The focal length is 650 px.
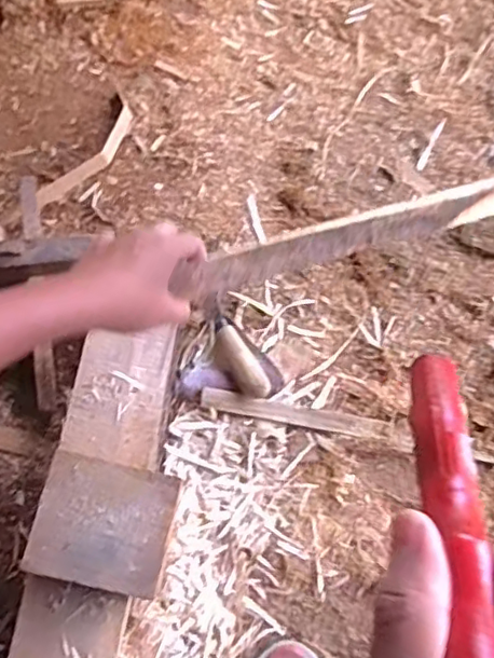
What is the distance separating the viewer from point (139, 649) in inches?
23.50

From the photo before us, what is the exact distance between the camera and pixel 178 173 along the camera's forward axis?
30.99 inches

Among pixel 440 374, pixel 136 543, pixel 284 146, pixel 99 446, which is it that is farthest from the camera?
pixel 284 146

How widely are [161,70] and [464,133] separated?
1.281 ft

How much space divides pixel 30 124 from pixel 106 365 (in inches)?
13.91

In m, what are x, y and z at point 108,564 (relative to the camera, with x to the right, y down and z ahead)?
(-0.118, 0.200, 0.543)

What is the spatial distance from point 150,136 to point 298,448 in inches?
16.42

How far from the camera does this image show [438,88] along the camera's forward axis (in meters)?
0.842

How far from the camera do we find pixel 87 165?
77.7 centimetres

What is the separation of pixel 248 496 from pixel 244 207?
337 mm

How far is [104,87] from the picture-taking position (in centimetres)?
82.3

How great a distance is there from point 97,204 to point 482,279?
0.458m

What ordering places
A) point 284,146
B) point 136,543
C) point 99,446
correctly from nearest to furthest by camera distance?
point 136,543, point 99,446, point 284,146

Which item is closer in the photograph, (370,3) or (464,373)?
(464,373)

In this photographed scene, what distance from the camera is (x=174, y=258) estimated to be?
1.725 feet

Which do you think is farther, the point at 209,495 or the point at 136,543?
the point at 209,495

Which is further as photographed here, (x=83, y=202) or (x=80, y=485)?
(x=83, y=202)

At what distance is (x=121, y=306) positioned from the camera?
47.0 centimetres

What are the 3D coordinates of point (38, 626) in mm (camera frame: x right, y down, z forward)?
(-189, 269, 576)

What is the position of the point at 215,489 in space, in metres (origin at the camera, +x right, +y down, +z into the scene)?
(-0.033, 0.163, 0.656)

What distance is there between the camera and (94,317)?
46.0 centimetres

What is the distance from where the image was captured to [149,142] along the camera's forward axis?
795 millimetres

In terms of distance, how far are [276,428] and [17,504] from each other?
0.281 meters
